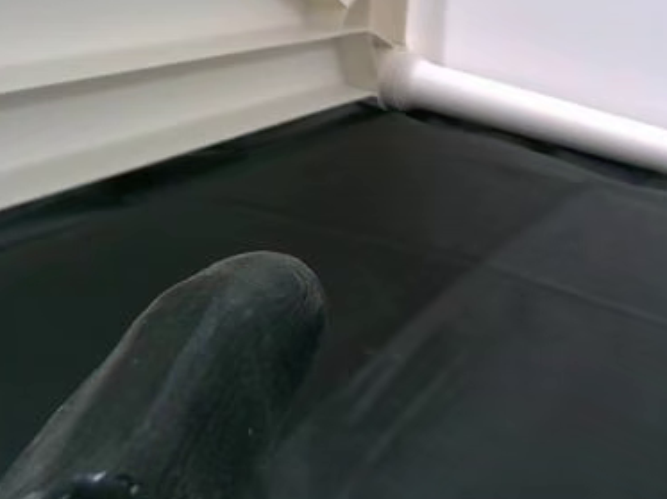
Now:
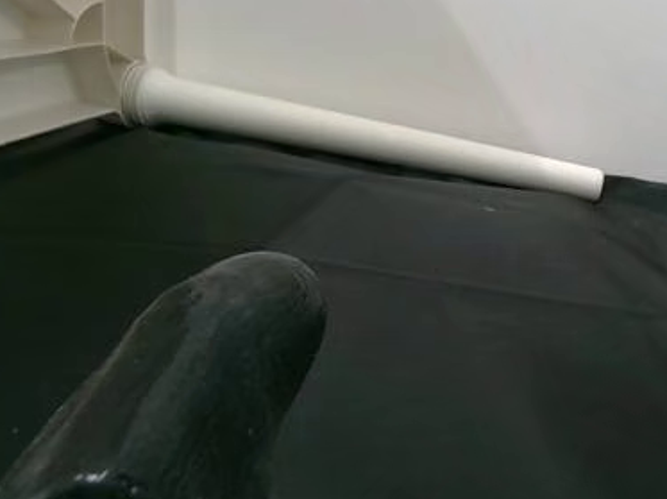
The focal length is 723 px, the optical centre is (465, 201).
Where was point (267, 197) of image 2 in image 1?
[503, 198]
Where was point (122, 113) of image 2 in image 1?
[379, 97]
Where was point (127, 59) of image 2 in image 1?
[389, 45]
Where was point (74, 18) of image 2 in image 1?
[345, 6]
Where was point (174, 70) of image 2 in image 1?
[433, 58]
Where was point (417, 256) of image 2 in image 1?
[654, 286]
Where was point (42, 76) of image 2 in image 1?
[314, 60]
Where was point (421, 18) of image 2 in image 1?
out of view
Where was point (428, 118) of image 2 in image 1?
out of view
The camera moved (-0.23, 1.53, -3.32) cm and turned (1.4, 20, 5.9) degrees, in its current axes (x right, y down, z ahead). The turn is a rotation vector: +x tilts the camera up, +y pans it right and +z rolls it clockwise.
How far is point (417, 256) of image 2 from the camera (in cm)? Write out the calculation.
In image 1: (654, 286)
Lens distortion: small
Corrected for the turn = (654, 286) rotated by (-1.4, -20, -5.9) degrees = (406, 295)
Disparity in y = 295 − 256 = 39 px
Pixels from centre = 295 − 201 = 94 px
Depth = (focal length × move down − pixels from centre × move ahead) / disparity = (723 × 1.53 − 94 × (-3.32)) / 39 = (1106.19 − (-312.08)) / 39 = 1418.27 / 39 = 36.4 cm
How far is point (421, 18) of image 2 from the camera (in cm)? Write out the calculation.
In image 1: out of view, so can't triangulate
Depth by eye ≈ 57.9 cm
